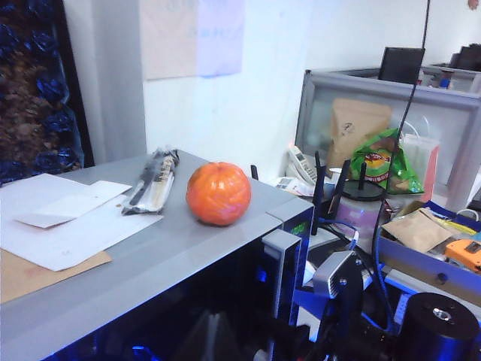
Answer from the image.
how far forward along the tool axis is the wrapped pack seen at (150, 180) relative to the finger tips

36.4 centimetres.

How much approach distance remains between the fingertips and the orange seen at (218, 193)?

Around 25.4 centimetres to go.

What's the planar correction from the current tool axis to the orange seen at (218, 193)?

Shift 2.4 centimetres left and 11.3 centimetres down.

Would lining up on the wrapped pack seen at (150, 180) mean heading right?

No.

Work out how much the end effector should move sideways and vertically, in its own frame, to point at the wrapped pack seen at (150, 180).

It's 13.3 centimetres left and 15.8 centimetres down.

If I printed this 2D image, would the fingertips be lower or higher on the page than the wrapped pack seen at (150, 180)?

The fingertips are lower in the 2D image.

